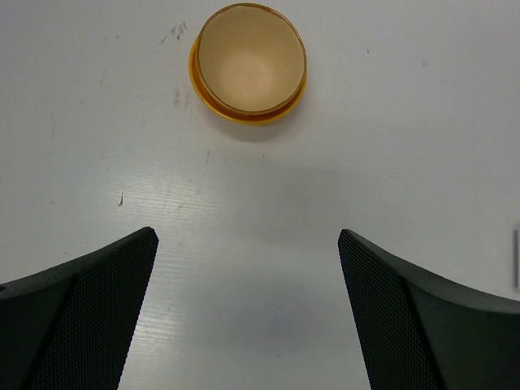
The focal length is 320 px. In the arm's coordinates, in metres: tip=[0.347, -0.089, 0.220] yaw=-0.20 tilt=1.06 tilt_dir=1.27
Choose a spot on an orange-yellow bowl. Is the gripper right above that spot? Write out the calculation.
Orange-yellow bowl: at (248, 58)
Going straight down, the gripper lands at: (222, 244)
Error right in the image ~ 0.022 m
Error up in the image ~ 0.210 m
Image right, in the arm's axes = (cos(yaw), sin(yaw)) = (cos(-0.20), sin(-0.20)) = (0.980, -0.199)
Image up, in the arm's axes = (-sin(yaw), cos(yaw)) = (0.199, 0.980)
Move = error right * image right + error up * image up = 0.022 * (0.980, -0.199) + 0.210 * (0.199, 0.980) = (0.063, 0.201) m
New position = tip + move = (0.347, -0.089) + (0.063, 0.201) = (0.410, 0.112) m
Distance to move = sqrt(0.063**2 + 0.201**2) = 0.211 m
Lined up (within 0.02 m)? 0.211 >= 0.02, so no
